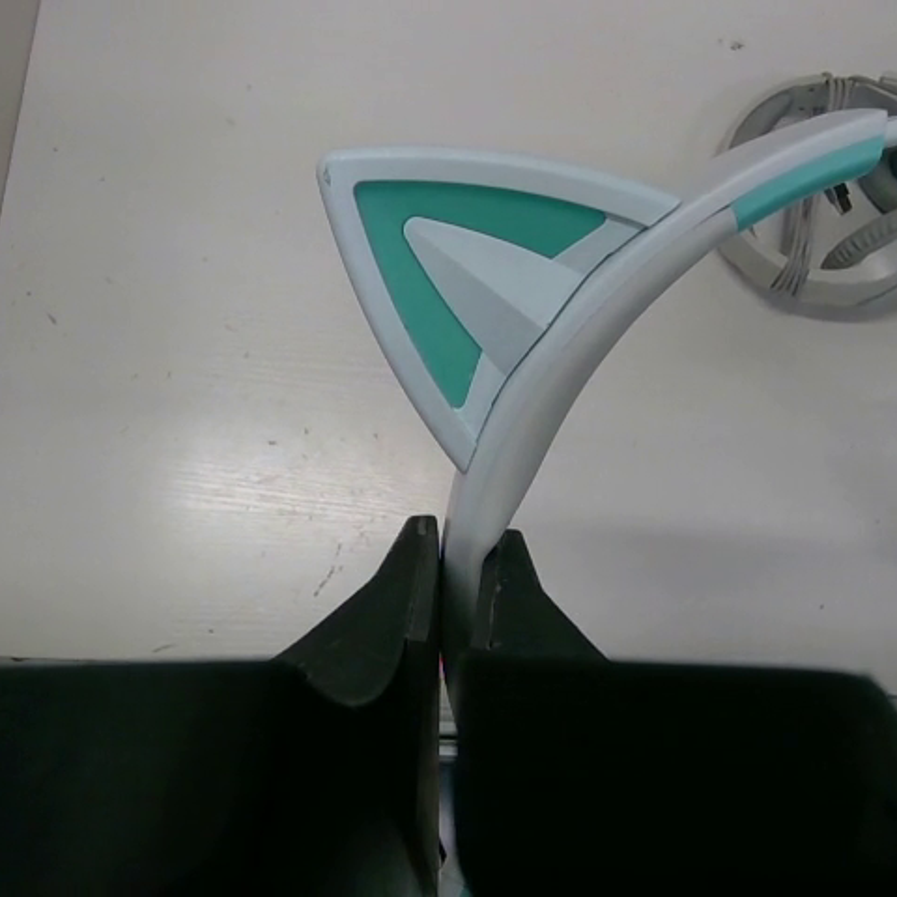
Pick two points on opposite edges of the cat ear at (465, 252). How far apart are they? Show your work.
Physical size ≈ 4.0 cm
Endpoints: (341, 153), (552, 322)
Size in pixels = √((552 - 341)² + (322 - 153)²) = 270 px
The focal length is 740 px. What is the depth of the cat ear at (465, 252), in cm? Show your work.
Depth = focal length × physical size / size in pixels = 740 × 4.0 / 270 = 11.0 cm
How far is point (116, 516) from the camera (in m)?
0.515
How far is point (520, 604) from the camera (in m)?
0.096
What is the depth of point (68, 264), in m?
0.537
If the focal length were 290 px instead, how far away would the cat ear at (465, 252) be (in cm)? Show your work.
Depth = focal length × physical size / size in pixels = 290 × 4.0 / 270 = 4.3 cm
